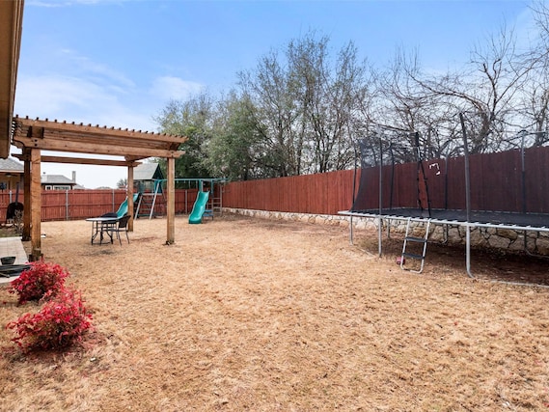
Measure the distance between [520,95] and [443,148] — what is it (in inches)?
104

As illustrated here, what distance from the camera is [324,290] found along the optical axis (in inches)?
139

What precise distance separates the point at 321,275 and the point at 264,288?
95 cm

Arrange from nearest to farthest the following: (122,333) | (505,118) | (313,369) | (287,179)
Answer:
(313,369) → (122,333) → (505,118) → (287,179)

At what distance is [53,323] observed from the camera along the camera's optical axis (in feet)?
7.20

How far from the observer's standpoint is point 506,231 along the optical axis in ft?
18.7

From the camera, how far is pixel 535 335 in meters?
2.38

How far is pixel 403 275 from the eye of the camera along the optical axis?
4.17m

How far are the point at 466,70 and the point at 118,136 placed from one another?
8489mm

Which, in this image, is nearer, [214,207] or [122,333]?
[122,333]

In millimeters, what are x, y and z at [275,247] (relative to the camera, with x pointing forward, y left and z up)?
(6415, -24, -893)

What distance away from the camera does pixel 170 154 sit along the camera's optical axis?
21.6 ft

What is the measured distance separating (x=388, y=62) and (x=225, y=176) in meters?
9.77

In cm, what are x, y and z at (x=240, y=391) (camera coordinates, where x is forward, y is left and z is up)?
(177, 20, -110)

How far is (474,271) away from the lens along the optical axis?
4.31m

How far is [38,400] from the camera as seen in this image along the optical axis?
1.67 meters

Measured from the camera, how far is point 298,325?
2.64m

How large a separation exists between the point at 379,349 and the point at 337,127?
11639 millimetres

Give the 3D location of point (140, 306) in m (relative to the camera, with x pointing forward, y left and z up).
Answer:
(3.12, 1.40, -1.05)

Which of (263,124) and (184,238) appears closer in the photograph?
(184,238)

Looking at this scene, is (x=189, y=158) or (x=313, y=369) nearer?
(x=313, y=369)

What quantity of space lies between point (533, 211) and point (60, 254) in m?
8.54

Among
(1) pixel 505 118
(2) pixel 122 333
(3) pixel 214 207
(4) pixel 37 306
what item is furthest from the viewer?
(3) pixel 214 207
